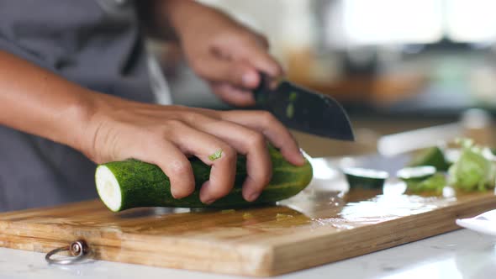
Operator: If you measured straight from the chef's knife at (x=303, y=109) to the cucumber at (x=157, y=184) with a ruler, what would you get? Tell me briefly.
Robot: Roughly 23 centimetres.
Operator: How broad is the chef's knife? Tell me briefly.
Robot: Best guess: 4 centimetres.
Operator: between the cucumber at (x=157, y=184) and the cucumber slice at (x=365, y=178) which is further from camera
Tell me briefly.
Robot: Farther: the cucumber slice
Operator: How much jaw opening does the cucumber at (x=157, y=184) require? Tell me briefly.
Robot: Somewhere near 4 centimetres.
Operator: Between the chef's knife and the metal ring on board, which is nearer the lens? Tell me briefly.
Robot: The metal ring on board is closer to the camera.
